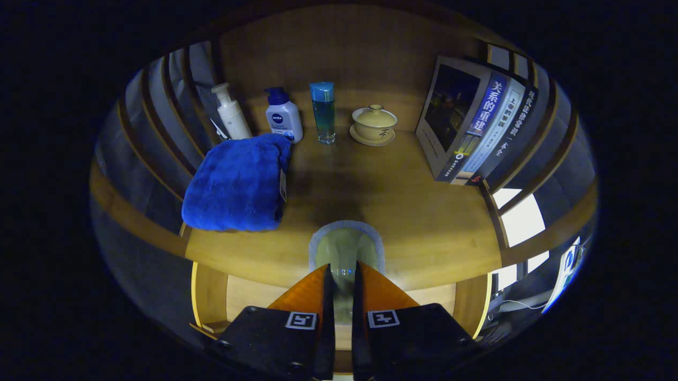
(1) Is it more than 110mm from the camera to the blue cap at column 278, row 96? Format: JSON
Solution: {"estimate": true}
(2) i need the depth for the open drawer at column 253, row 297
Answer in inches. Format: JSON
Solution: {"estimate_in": 10.6}
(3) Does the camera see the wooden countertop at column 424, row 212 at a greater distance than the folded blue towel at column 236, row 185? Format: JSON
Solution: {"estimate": true}
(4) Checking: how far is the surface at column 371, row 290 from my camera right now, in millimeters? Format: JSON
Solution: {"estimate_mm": 90}
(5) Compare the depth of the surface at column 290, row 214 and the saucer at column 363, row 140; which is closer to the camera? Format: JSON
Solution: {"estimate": "surface at column 290, row 214"}
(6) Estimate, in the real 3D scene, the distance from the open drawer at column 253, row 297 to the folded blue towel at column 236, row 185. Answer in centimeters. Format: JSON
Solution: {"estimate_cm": 27.5}
